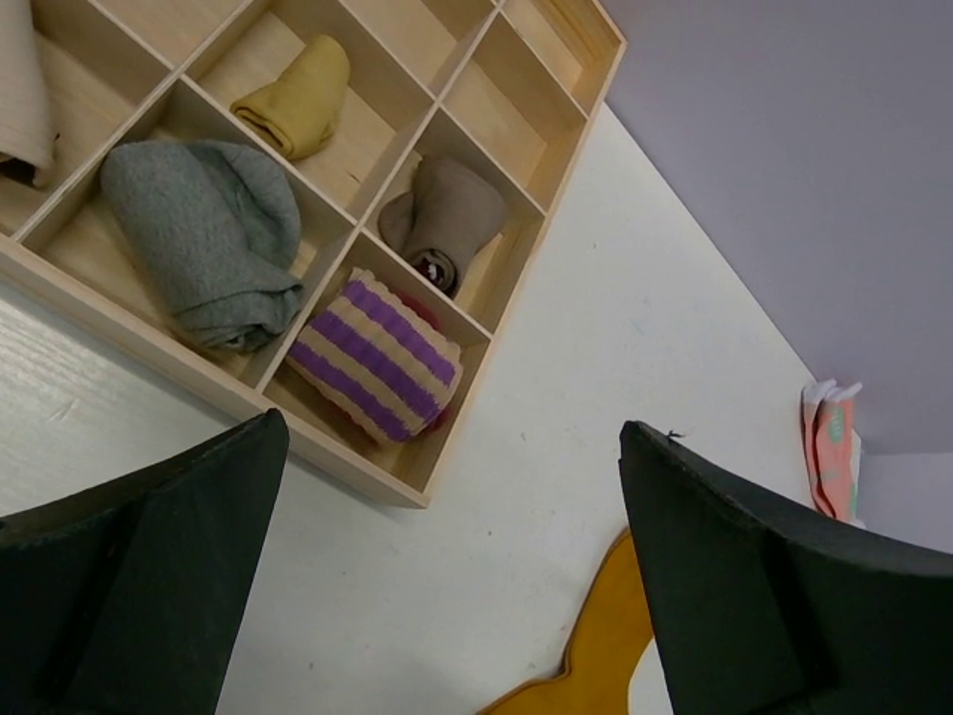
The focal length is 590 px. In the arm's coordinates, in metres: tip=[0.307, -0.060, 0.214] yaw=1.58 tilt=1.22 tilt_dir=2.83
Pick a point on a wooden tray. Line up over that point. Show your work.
Wooden tray: at (390, 477)
Spot straight below the gripper: (212, 458)
Offset right in the picture ≈ 0.077 m
Offset up in the picture ≈ -0.009 m
Picture right, in the arm's axes = (cos(yaw), sin(yaw)) = (cos(1.58), sin(1.58)) = (-0.009, 1.000)
Picture up, in the arm's axes = (-sin(yaw), cos(yaw)) = (-1.000, -0.009)
Move = offset right × picture right + offset up × picture up = 0.077 × (-0.009, 1.000) + (-0.009) × (-1.000, -0.009) = (0.008, 0.077) m
Target = tip + move = (0.307, -0.060) + (0.008, 0.077) = (0.315, 0.017) m
Distance to move = √(0.008² + 0.077²) = 0.077 m
Lined up already (within 0.02 m)? 0.077 ≥ 0.02, so no
